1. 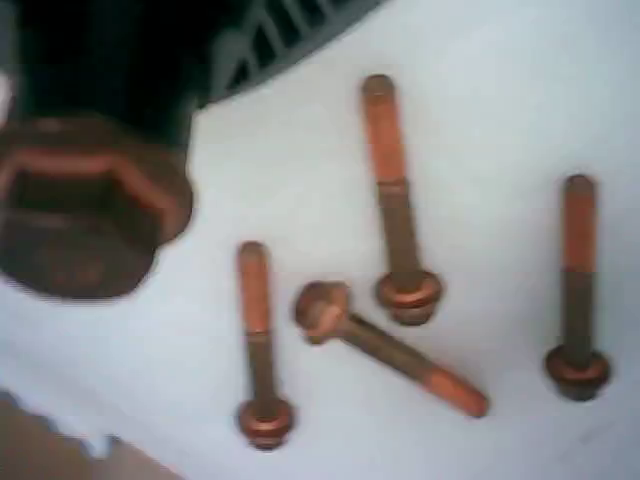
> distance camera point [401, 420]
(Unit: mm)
292
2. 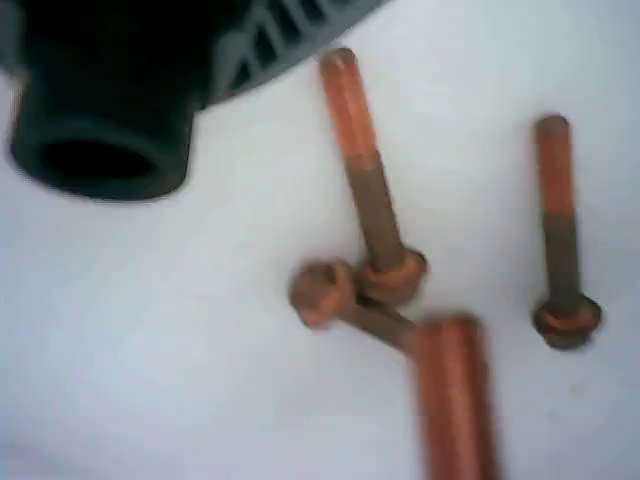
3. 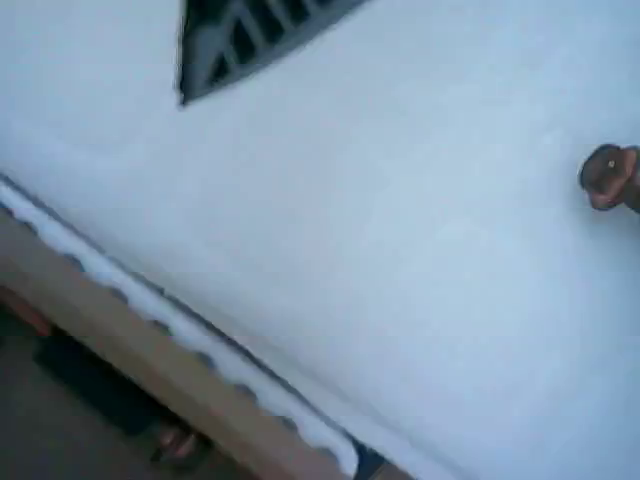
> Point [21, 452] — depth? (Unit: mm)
268
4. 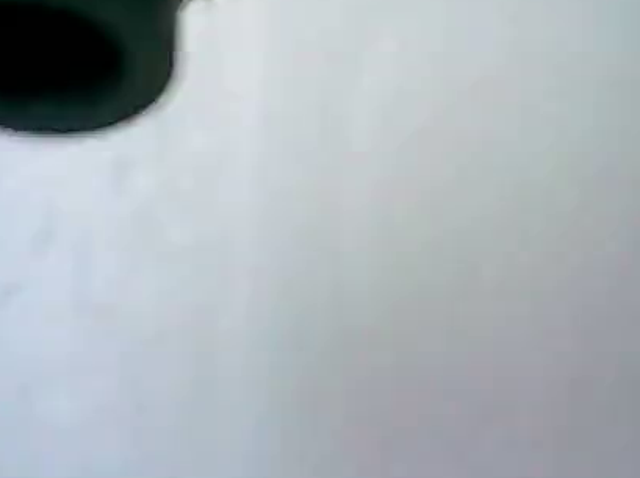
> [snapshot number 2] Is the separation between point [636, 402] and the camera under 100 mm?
no
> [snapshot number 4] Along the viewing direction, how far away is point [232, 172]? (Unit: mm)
245
